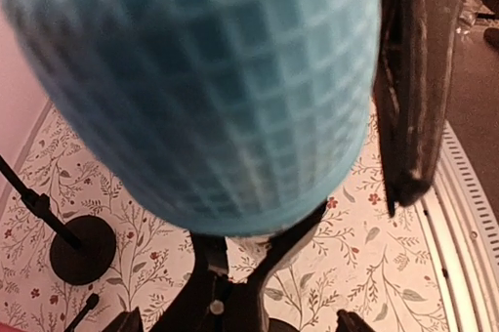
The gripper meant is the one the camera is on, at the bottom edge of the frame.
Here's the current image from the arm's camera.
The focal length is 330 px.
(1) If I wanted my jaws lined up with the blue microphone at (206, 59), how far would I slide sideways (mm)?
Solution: left: 5 millimeters
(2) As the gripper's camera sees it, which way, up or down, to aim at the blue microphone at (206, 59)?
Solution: up
